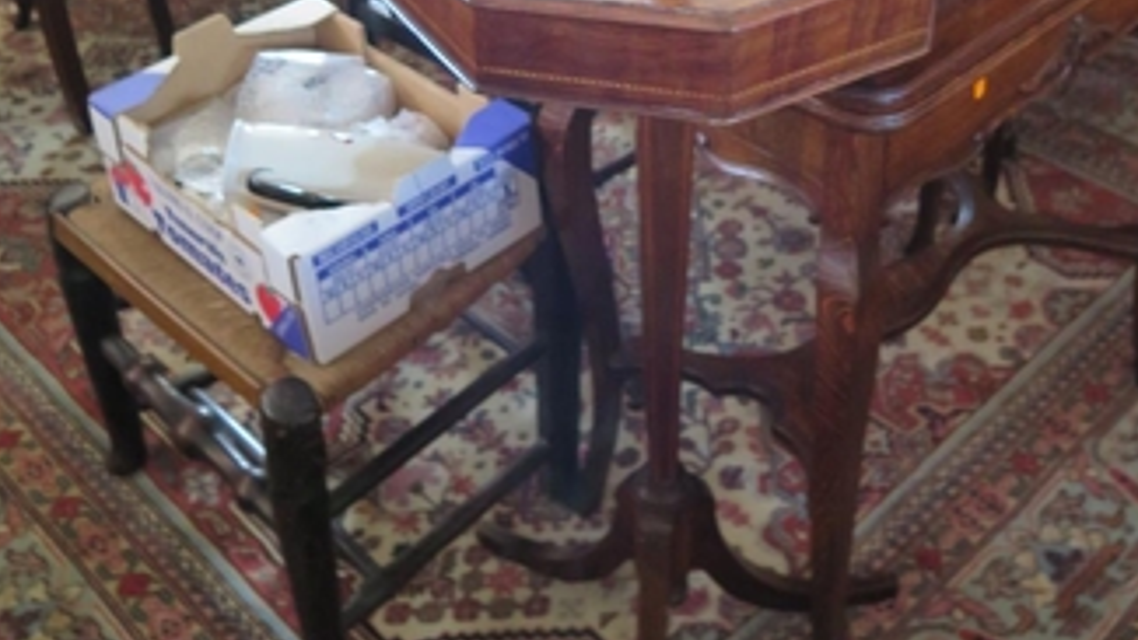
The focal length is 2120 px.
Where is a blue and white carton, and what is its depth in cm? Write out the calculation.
Position in the image: (334, 243)
Edges: (92, 131), (530, 236)
Size in the image = √((530 − 92)² + (236 − 131)²) = 450 px
Physical size ≈ 44.1 cm
Distance from the camera = focal length × physical size / size in the image = 2120 × 44.1 / 450 = 207.8 cm
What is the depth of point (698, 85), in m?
1.50
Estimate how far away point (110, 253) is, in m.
2.16
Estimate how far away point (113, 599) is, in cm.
224.4
